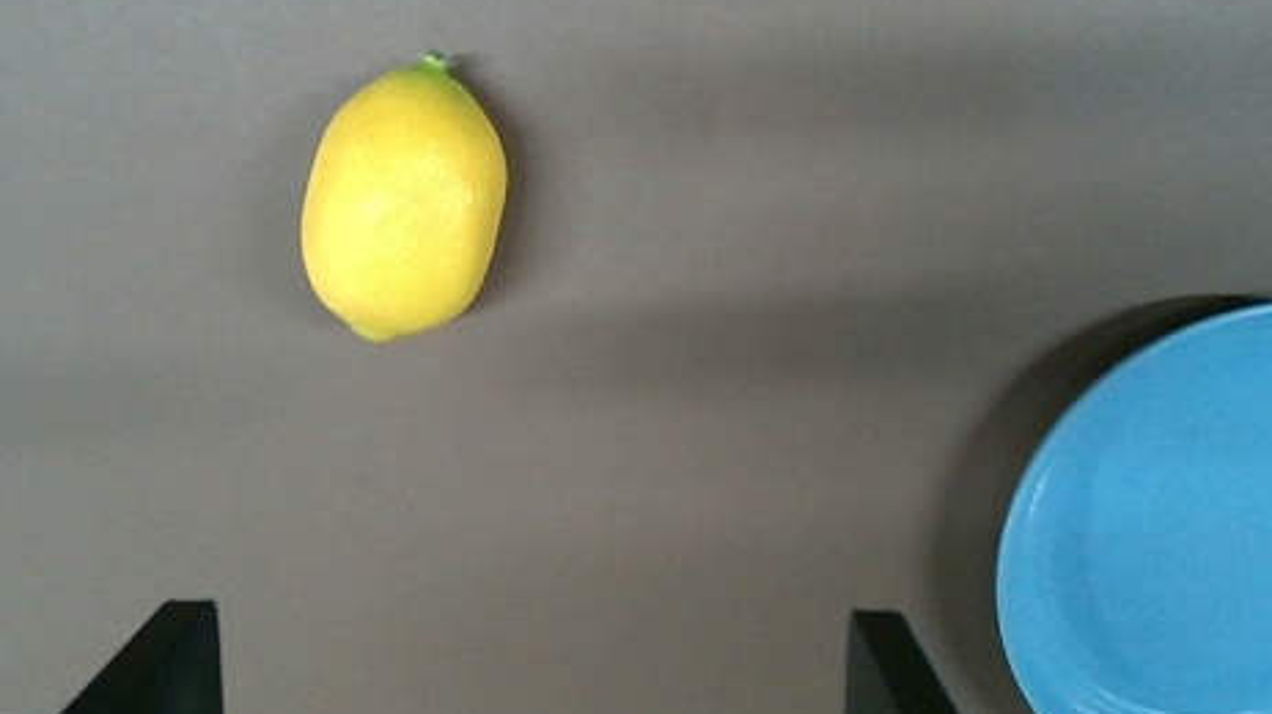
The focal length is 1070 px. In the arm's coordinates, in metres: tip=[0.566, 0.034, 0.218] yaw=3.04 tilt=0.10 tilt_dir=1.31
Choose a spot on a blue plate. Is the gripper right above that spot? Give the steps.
Blue plate: at (1254, 550)
Going straight down, the gripper lands at: (583, 313)
Offset right in the picture: about 0.250 m
Offset up in the picture: about -0.095 m
Picture right, in the arm's axes = (cos(yaw), sin(yaw)) = (cos(3.04), sin(3.04)) = (-0.995, 0.101)
Picture up, in the arm's axes = (-sin(yaw), cos(yaw)) = (-0.101, -0.995)
Move = offset right * picture right + offset up * picture up = 0.250 * (-0.995, 0.101) + (-0.095) * (-0.101, -0.995) = (-0.239, 0.120) m
Target = tip + move = (0.566, 0.034) + (-0.239, 0.120) = (0.327, 0.154) m
Length of the move = sqrt((-0.239)^2 + 0.120^2) = 0.267 m
Lined up (within 0.02 m)? 0.267 >= 0.02, so no
